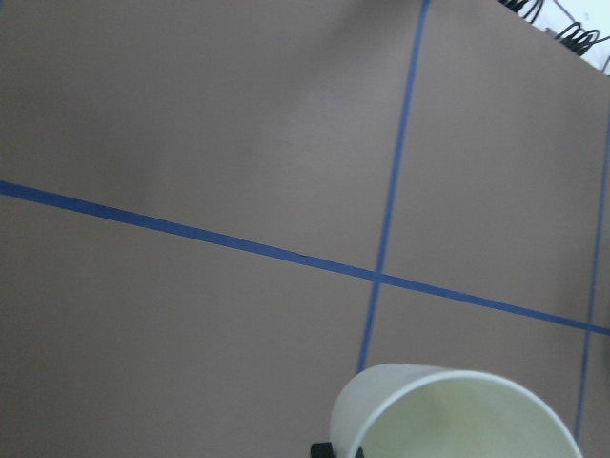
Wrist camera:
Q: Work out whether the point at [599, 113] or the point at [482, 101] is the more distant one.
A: The farther one is the point at [599, 113].
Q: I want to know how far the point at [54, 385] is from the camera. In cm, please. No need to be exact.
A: I'd say 34 centimeters.
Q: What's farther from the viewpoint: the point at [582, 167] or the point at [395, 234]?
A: The point at [582, 167].
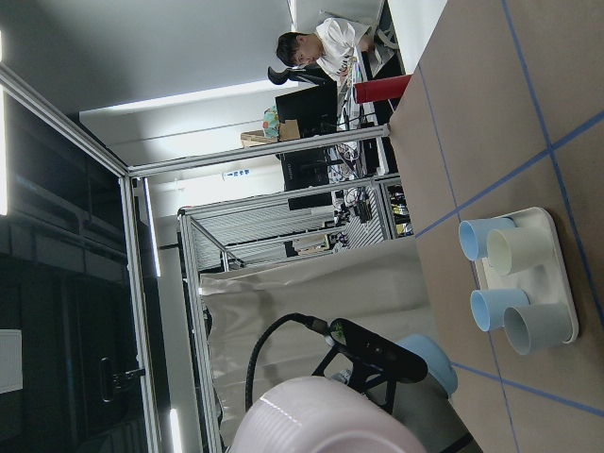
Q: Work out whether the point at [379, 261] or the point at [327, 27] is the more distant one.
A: The farther one is the point at [327, 27].
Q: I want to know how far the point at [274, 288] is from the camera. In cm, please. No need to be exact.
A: I'd say 198 centimeters.
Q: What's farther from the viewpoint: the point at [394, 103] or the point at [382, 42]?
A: The point at [382, 42].
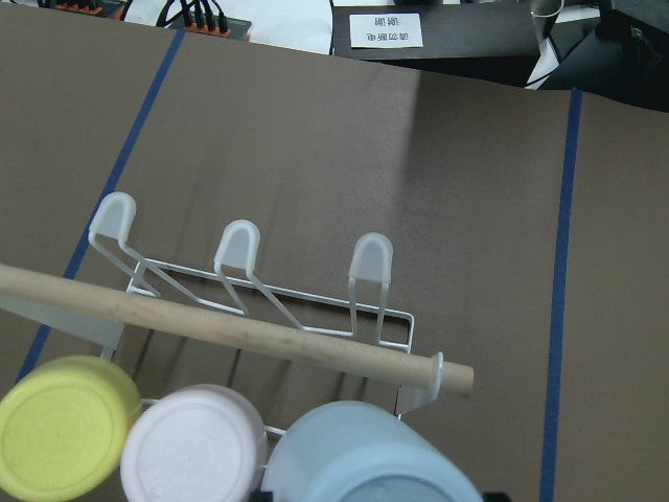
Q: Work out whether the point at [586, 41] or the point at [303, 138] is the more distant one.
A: The farther one is the point at [586, 41].
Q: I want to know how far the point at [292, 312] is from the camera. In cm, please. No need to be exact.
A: I'd say 39 centimeters.
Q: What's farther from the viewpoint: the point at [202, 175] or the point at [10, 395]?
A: The point at [202, 175].
